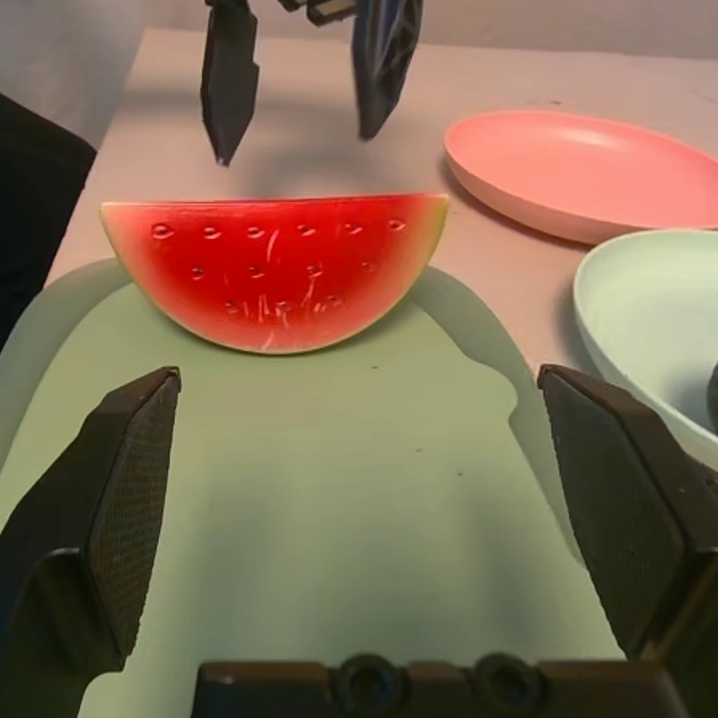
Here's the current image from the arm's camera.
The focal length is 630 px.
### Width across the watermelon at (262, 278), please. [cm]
Roughly 6.2 centimeters

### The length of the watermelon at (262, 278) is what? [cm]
Roughly 11.7 centimeters

